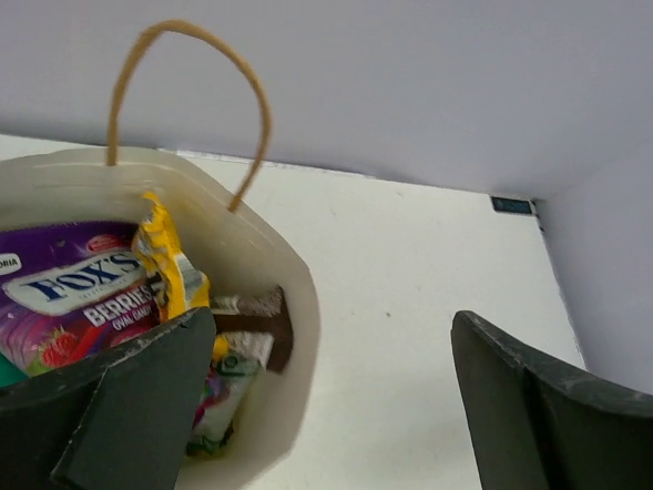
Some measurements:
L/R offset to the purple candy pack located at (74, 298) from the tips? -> Just about 15 centimeters to the left.
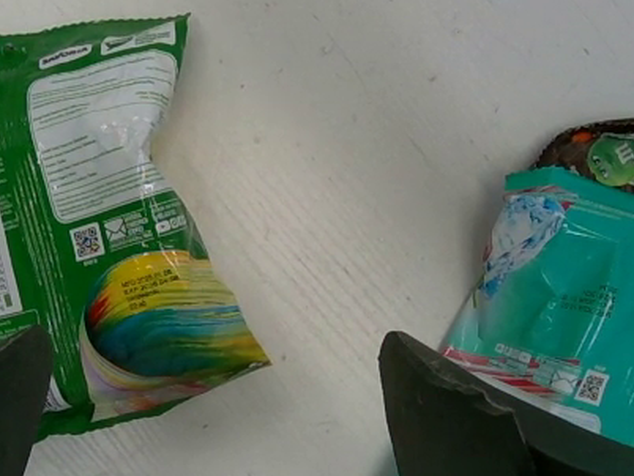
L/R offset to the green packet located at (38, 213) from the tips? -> Just about 7 centimeters to the left.
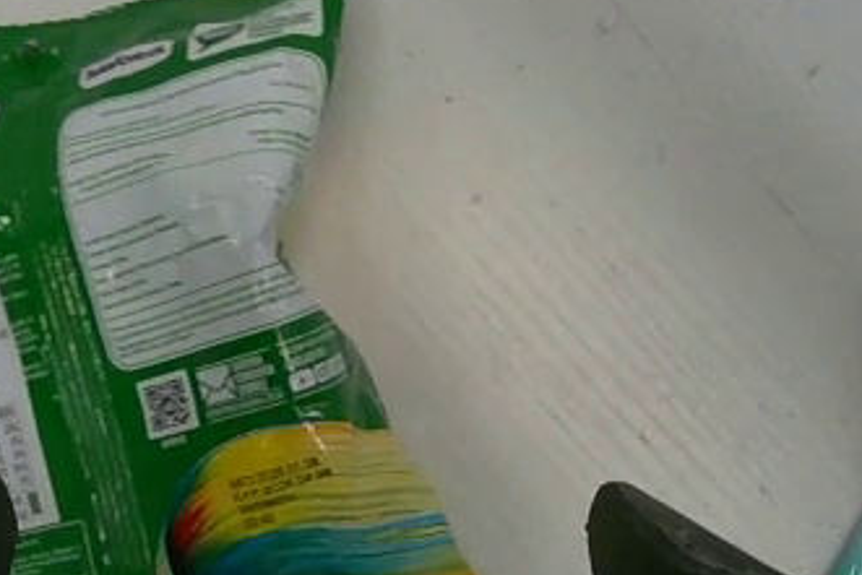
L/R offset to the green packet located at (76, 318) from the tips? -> Just about 5 centimeters to the left.
